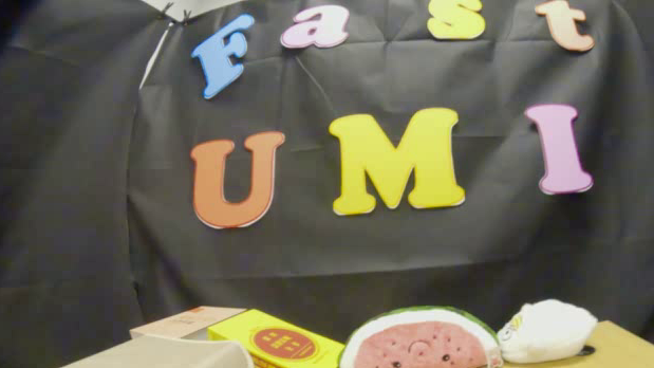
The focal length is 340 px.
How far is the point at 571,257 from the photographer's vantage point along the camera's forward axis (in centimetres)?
72.7

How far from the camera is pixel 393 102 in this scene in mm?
984

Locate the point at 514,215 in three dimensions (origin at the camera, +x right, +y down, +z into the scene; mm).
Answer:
(489, 88, 797)

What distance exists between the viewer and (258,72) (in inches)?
45.13

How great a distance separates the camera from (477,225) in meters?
0.826

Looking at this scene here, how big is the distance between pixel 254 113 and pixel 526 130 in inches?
33.68

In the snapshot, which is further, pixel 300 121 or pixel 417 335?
pixel 300 121

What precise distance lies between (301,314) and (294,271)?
0.465 feet

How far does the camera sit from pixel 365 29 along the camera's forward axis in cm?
107.9

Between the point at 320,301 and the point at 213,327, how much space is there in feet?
1.177

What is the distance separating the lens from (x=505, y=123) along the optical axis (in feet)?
2.856

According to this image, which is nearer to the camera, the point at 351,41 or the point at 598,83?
the point at 598,83

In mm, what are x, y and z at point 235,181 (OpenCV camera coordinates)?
(-301, -19, 1073)

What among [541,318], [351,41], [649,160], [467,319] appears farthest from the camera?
[351,41]

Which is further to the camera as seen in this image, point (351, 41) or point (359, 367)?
point (351, 41)

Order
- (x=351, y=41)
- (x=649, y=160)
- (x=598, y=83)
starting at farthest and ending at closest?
(x=351, y=41), (x=598, y=83), (x=649, y=160)

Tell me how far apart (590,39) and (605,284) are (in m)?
0.966

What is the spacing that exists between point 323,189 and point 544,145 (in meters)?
0.642

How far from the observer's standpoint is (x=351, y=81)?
1.036 m

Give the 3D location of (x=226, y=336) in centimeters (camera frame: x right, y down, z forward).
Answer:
(-23.0, 32.3, 60.3)

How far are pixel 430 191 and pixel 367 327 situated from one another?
0.474 metres

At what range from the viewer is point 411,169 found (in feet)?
3.015

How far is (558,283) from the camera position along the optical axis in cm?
72.4
